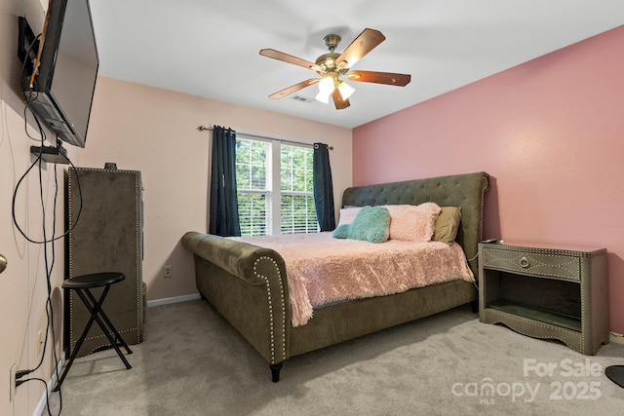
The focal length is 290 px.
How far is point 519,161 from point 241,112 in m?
3.13

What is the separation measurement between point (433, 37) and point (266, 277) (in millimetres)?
2242

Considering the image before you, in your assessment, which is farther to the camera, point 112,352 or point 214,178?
point 214,178

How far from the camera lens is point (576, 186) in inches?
92.7

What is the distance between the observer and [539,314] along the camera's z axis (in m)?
2.42

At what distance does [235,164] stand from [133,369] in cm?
234

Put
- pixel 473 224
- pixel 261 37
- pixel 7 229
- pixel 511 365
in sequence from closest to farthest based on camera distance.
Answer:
pixel 7 229 < pixel 511 365 < pixel 261 37 < pixel 473 224

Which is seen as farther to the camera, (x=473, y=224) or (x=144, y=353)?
(x=473, y=224)

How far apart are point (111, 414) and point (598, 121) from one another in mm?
3755

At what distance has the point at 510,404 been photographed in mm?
1476

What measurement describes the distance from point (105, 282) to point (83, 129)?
94cm

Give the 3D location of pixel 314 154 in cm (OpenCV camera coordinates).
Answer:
(4, -79, 423)

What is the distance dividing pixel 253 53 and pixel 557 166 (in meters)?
2.81

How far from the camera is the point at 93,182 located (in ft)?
6.89

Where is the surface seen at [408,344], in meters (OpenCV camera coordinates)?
(0.72, 1.02, 2.15)

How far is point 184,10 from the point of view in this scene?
1.96 m

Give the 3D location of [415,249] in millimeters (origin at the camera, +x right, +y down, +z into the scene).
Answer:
(895, 362, 2465)

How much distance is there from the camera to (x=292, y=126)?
4.05 m

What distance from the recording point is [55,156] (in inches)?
55.6

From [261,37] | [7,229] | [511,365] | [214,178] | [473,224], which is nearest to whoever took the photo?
[7,229]

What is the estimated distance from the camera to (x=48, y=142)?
5.05 feet

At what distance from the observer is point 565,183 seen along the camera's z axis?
2414 millimetres

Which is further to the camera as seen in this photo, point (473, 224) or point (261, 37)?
point (473, 224)
